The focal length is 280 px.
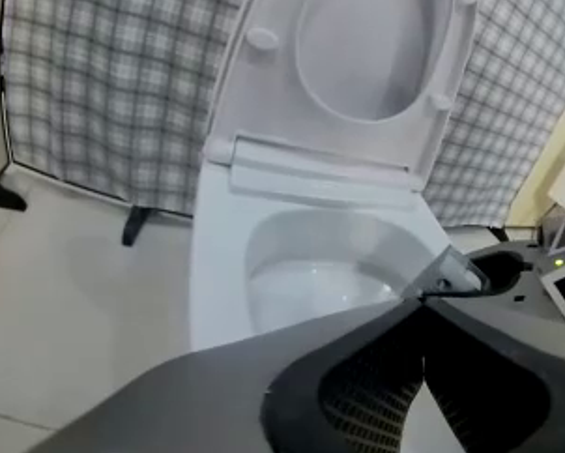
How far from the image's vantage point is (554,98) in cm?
64.7

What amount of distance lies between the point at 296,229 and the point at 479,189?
92.1 cm

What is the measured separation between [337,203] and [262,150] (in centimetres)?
13.2

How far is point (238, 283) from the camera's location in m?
0.298

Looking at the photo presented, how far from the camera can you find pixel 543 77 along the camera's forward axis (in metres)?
0.593

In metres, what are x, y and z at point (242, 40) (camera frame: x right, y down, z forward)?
(-0.066, -0.220, 0.320)

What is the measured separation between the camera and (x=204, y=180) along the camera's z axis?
392 mm

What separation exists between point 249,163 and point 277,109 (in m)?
0.084

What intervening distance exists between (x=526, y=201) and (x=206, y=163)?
1395 millimetres

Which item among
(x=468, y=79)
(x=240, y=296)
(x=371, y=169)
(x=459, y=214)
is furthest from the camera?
(x=459, y=214)

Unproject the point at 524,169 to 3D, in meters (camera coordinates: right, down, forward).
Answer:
(1.010, -0.197, 0.889)

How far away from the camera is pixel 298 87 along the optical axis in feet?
1.195

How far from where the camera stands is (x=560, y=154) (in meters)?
0.839

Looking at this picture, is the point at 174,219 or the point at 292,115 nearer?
the point at 292,115

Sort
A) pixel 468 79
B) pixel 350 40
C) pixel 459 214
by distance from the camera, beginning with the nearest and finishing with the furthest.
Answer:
1. pixel 350 40
2. pixel 468 79
3. pixel 459 214

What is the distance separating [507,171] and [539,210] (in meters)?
0.497

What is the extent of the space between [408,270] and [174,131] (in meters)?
0.621

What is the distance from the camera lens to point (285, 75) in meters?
0.356

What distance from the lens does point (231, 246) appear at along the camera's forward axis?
33.0 cm

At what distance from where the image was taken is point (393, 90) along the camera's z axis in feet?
1.392

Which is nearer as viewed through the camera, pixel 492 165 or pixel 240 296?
pixel 240 296

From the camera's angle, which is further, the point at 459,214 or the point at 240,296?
the point at 459,214

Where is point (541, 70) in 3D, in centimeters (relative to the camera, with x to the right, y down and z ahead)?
(84.3, -50.9, 57.3)
